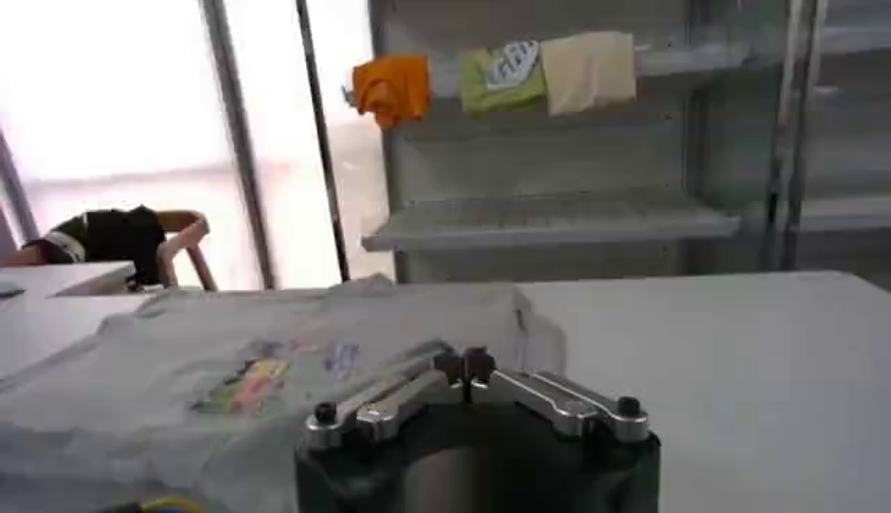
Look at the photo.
the cloth at pixel (586, 59) width, estimated - 19.3 centimeters.
